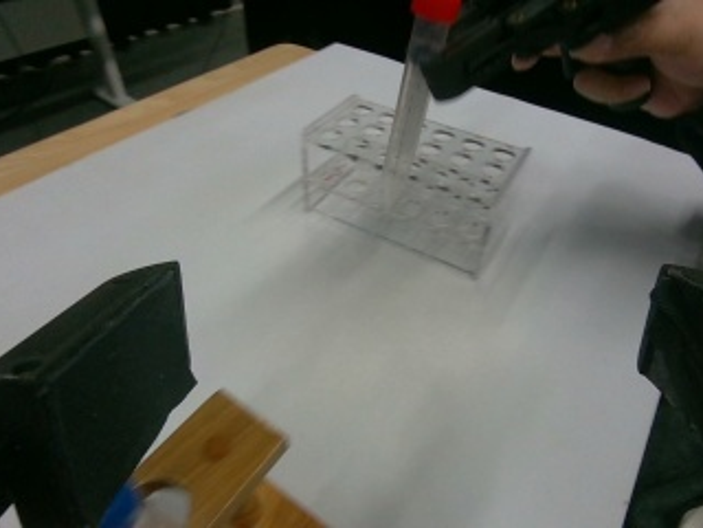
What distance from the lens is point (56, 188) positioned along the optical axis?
1.383ft

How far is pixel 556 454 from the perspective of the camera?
0.258 metres

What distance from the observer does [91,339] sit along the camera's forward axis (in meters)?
0.065

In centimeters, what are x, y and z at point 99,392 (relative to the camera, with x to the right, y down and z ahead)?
(-3.5, 1.8, 6.7)

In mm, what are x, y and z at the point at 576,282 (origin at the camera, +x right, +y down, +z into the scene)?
(170, 14, 353)

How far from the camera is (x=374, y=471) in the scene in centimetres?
25.0

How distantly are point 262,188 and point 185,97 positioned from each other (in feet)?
0.800

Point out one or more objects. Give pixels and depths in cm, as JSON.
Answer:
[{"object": "tube", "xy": [407, 117], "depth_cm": 24.4}]

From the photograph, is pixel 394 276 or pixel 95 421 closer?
pixel 95 421

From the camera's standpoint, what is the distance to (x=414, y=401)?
0.280 metres

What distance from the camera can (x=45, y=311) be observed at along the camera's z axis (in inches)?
12.72

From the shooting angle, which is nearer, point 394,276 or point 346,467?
point 346,467

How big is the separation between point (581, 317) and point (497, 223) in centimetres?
10.9

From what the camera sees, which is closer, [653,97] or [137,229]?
[653,97]

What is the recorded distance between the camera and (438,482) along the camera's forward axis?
24.6cm

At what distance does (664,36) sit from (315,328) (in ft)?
0.816

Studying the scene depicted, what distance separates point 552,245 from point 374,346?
179 mm

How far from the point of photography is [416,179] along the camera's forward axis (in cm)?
33.0
